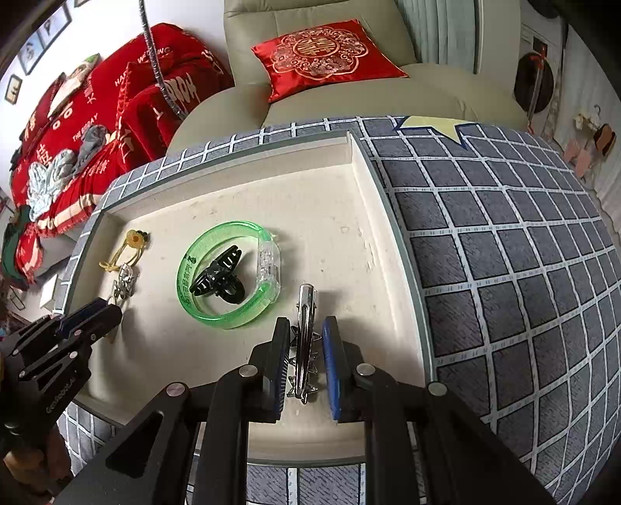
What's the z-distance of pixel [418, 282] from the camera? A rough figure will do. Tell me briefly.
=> The camera sees pixel [418, 282] at a depth of 0.13 meters.
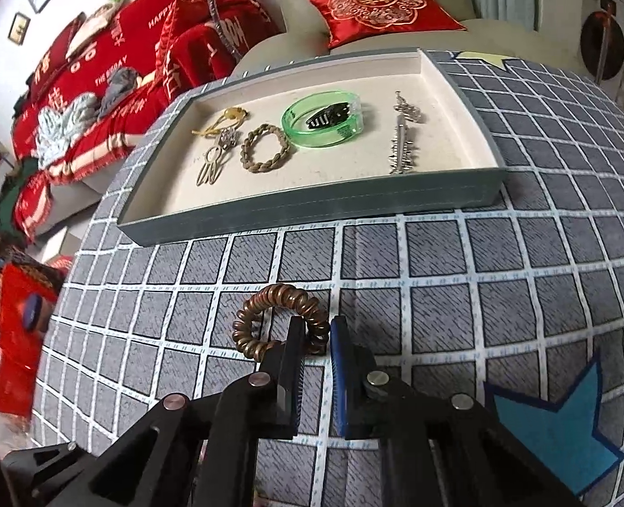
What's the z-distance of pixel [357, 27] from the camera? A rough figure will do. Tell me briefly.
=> The camera sees pixel [357, 27] at a depth of 0.58 meters.
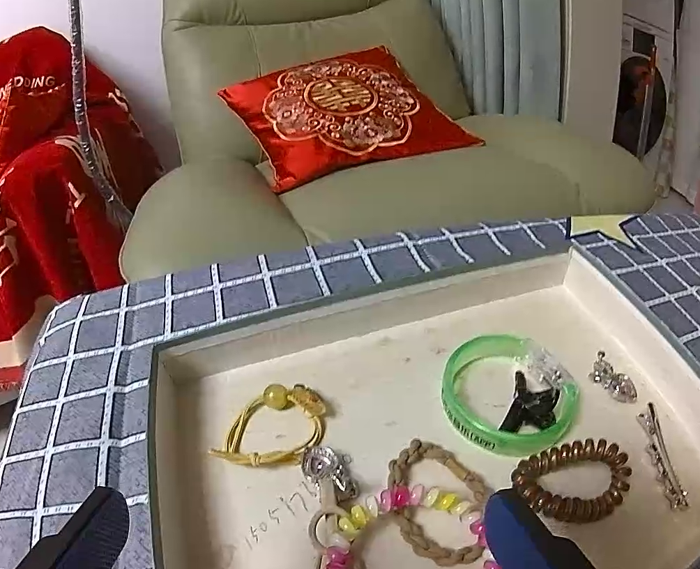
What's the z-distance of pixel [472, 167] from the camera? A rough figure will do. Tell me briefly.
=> The camera sees pixel [472, 167] at a depth of 0.71 meters.
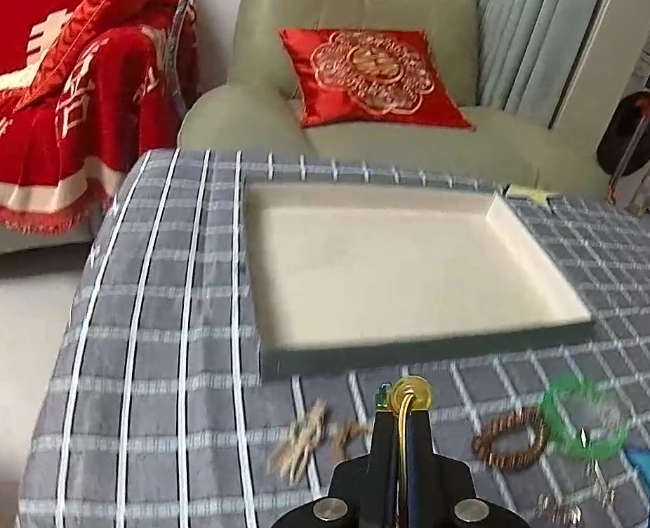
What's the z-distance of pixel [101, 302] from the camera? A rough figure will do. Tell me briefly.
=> The camera sees pixel [101, 302] at a depth of 0.31 meters.
